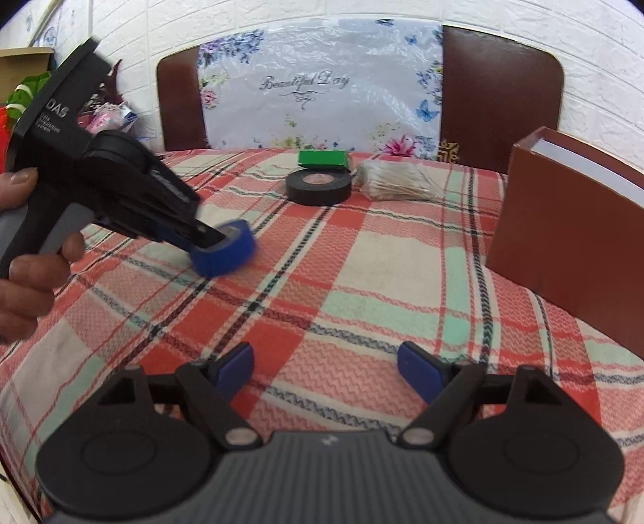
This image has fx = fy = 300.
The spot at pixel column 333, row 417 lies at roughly 0.13 m from the camera.
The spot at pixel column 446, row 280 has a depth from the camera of 0.21 m.
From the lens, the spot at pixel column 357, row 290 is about 0.20 m away.
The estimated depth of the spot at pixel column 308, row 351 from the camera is 0.16 m.
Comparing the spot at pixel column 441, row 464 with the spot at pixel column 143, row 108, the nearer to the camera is the spot at pixel column 441, row 464.
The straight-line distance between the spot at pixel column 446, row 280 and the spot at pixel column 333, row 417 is 0.13 m.
